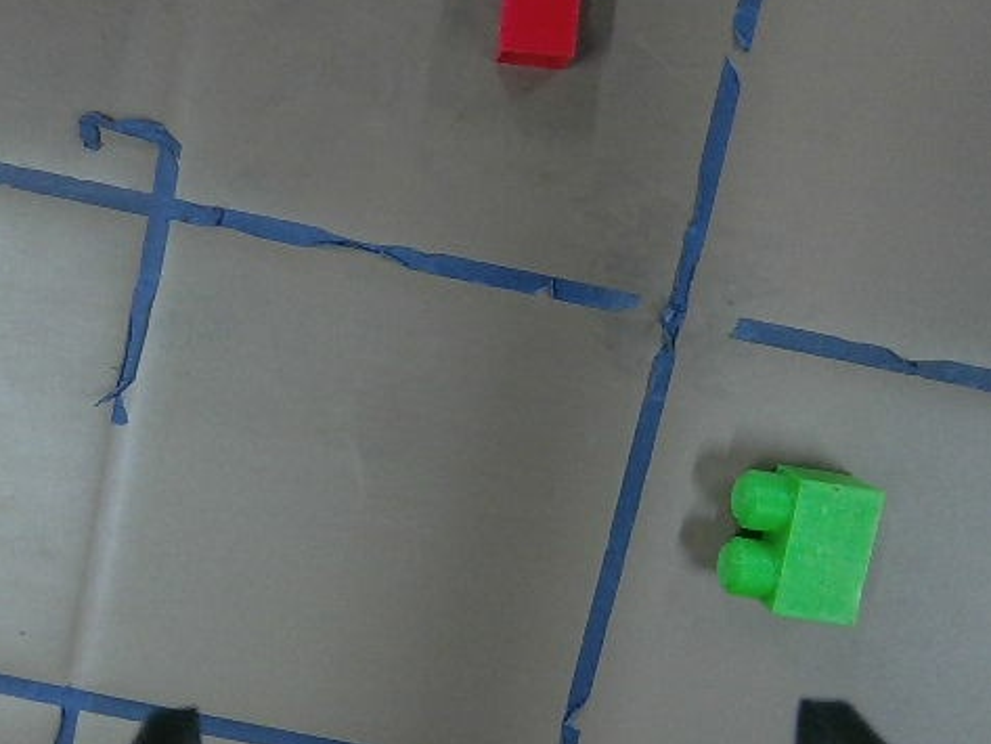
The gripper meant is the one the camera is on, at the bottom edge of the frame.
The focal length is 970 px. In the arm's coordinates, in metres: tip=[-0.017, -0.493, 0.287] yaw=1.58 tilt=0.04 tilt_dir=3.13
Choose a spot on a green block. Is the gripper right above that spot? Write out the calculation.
Green block: pixel (801, 552)
Where the gripper would land: (448, 451)
Gap right in the image ≈ 0.153 m
Gap up in the image ≈ -0.041 m
Image right, in the arm's axes = (cos(yaw), sin(yaw)) = (cos(1.58), sin(1.58)) = (-0.009, 1.000)
Image up, in the arm's axes = (-sin(yaw), cos(yaw)) = (-1.000, -0.009)
Move = gap right · image right + gap up · image up = 0.153 · (-0.009, 1.000) + (-0.041) · (-1.000, -0.009) = (0.040, 0.153) m
Target = tip + move = (-0.017, -0.493) + (0.040, 0.153) = (0.023, -0.340) m
Distance to move = √(0.040² + 0.153²) = 0.158 m
Lined up (within 0.02 m)? 0.158 ≥ 0.02, so no
